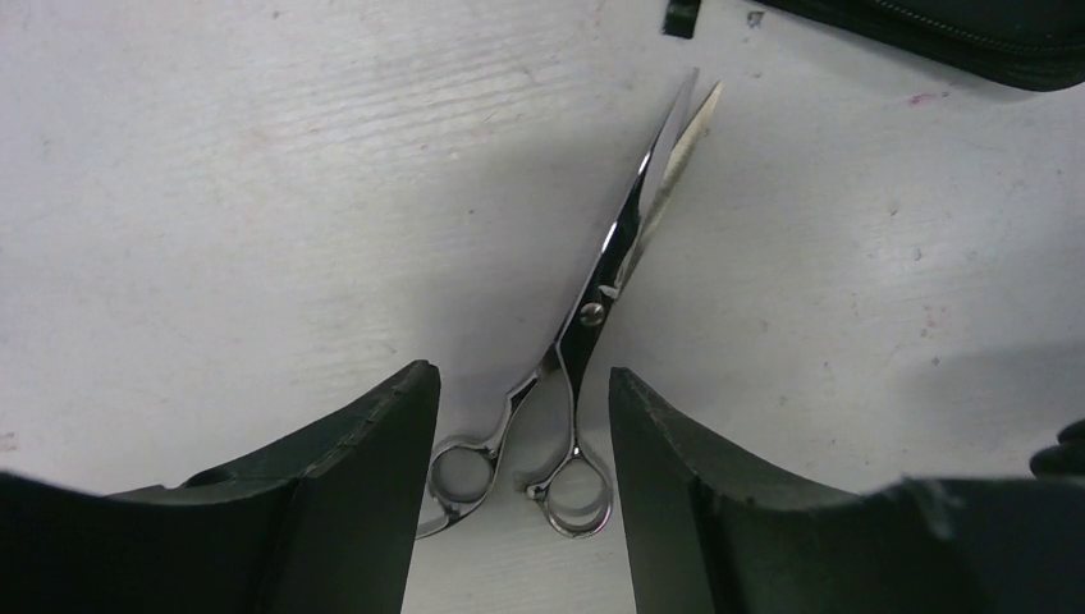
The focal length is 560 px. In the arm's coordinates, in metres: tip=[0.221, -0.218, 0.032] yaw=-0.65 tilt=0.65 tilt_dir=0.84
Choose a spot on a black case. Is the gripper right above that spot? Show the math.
Black case: pixel (1011, 41)
Spot straight below the gripper: (518, 350)
Gap right in the picture ≈ 0.123 m
Gap up in the picture ≈ 0.086 m
Picture right, in the arm's axes = (cos(yaw), sin(yaw)) = (cos(-0.65), sin(-0.65)) = (0.796, -0.605)
Picture up, in the arm's axes = (-sin(yaw), cos(yaw)) = (0.605, 0.796)
Move = gap right × picture right + gap up × picture up = 0.123 × (0.796, -0.605) + 0.086 × (0.605, 0.796) = (0.150, -0.006) m
New position = tip + move = (0.221, -0.218) + (0.150, -0.006) = (0.371, -0.224) m
Length of the move = √(0.150² + (-0.006)²) = 0.150 m
Lined up (within 0.02 m)? 0.150 ≥ 0.02, so no
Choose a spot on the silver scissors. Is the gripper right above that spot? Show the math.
Silver scissors: pixel (567, 357)
Spot straight below the gripper: (518, 350)
Gap right in the picture ≈ 0.015 m
Gap up in the picture ≈ -0.002 m
Picture right, in the arm's axes = (cos(yaw), sin(yaw)) = (cos(-0.65), sin(-0.65)) = (0.796, -0.605)
Picture up, in the arm's axes = (-sin(yaw), cos(yaw)) = (0.605, 0.796)
Move = gap right × picture right + gap up × picture up = 0.015 × (0.796, -0.605) + (-0.002) × (0.605, 0.796) = (0.011, -0.011) m
New position = tip + move = (0.221, -0.218) + (0.011, -0.011) = (0.232, -0.229) m
Length of the move = √(0.011² + (-0.011)²) = 0.016 m
Lined up (within 0.02 m)? 0.016 < 0.02, so yes
